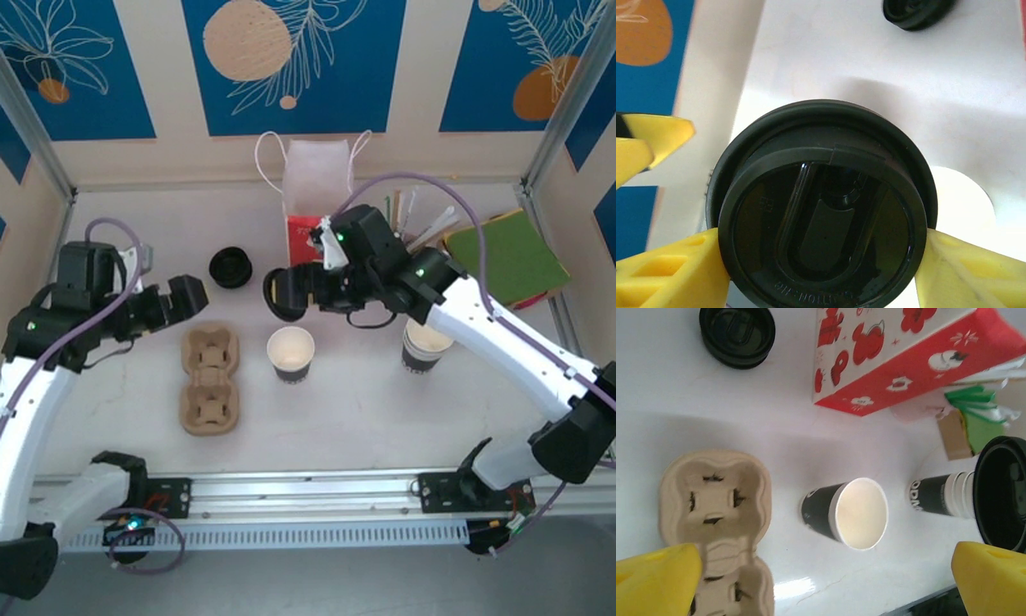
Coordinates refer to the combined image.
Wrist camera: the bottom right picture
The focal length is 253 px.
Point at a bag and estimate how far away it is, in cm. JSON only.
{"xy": [898, 356], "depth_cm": 27.7}
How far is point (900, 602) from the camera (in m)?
0.483
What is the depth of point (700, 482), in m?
0.276
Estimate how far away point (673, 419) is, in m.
0.300
